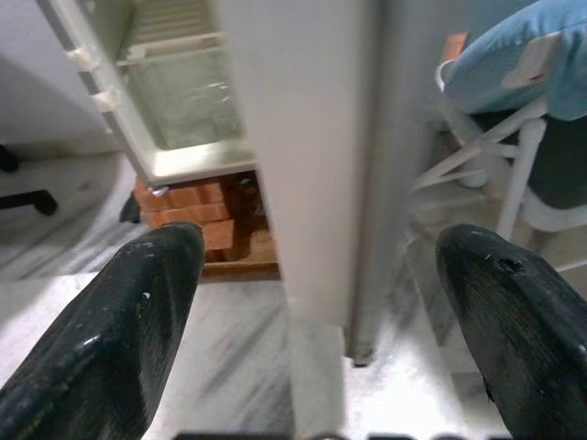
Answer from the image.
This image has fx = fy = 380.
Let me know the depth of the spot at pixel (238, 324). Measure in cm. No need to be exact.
85cm

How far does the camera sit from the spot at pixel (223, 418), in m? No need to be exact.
0.74m

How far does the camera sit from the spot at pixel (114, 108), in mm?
663mm

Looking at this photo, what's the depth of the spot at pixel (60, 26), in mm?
550mm

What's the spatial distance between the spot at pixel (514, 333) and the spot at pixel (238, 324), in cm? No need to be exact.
83cm

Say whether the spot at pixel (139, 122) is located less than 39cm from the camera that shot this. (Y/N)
N

